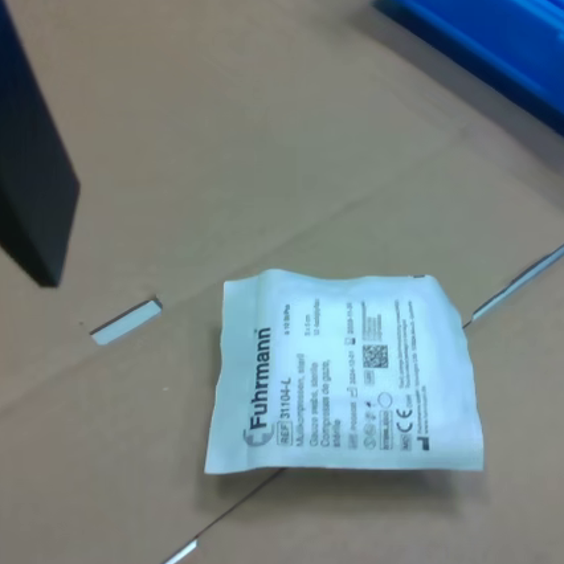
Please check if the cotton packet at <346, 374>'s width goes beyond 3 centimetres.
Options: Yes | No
Yes
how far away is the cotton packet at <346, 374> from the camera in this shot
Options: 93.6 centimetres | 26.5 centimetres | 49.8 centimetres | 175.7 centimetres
26.5 centimetres
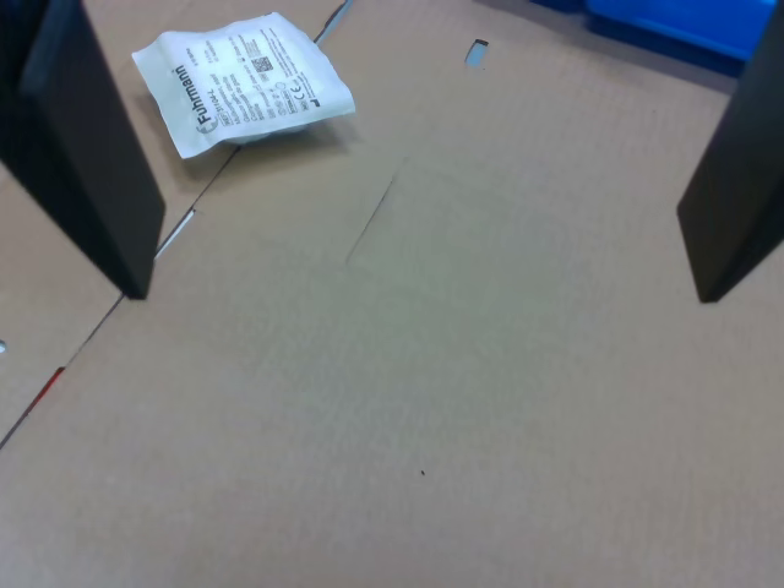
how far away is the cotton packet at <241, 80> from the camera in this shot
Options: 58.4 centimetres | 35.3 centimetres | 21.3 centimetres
35.3 centimetres
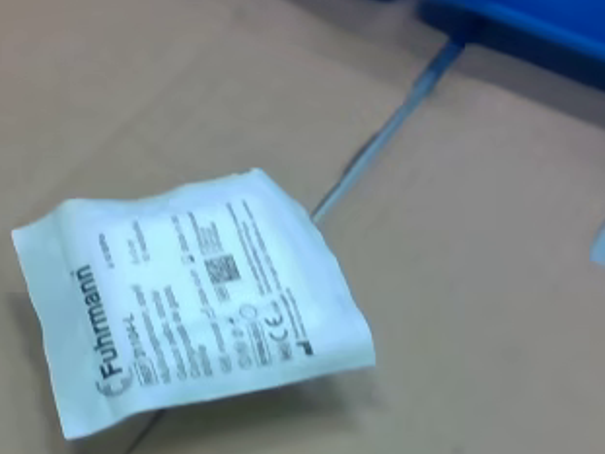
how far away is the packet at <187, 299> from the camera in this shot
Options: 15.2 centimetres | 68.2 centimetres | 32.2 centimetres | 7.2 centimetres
32.2 centimetres
